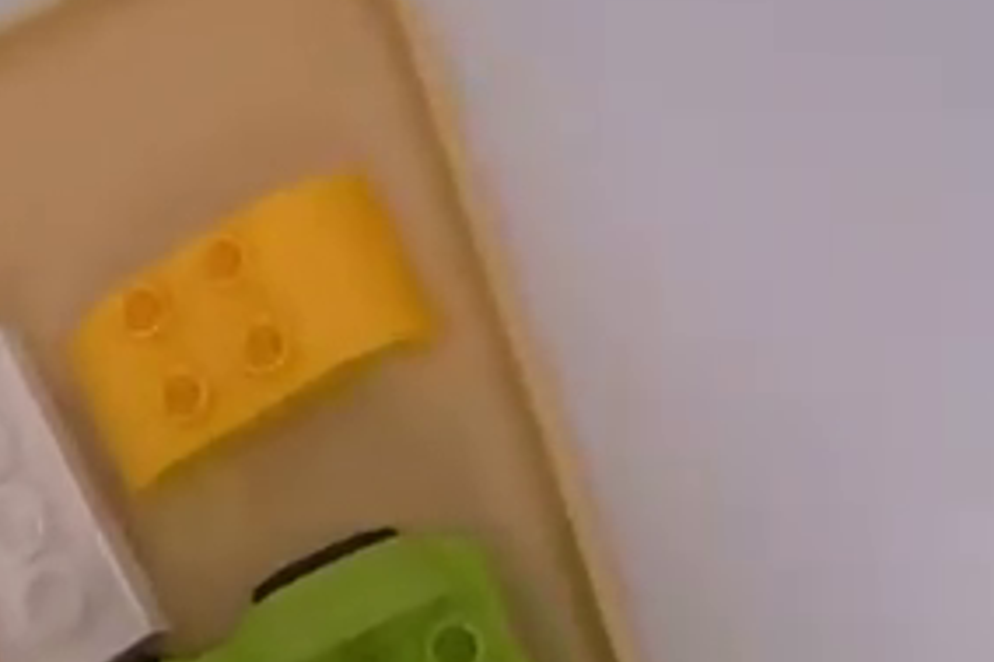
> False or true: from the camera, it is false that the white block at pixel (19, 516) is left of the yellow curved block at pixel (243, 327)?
false
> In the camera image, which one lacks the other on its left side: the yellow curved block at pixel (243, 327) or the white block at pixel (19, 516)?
the white block
